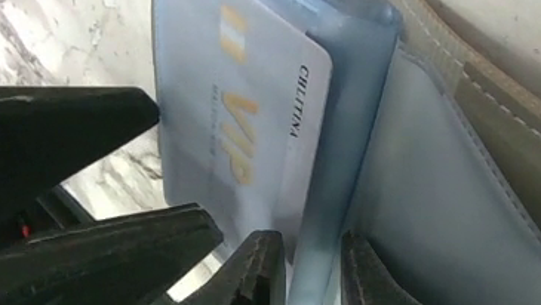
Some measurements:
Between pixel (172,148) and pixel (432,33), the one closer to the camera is pixel (432,33).
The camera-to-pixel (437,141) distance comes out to 115 millimetres.
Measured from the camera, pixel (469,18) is 107 millimetres away.
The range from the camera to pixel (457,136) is 111 millimetres.
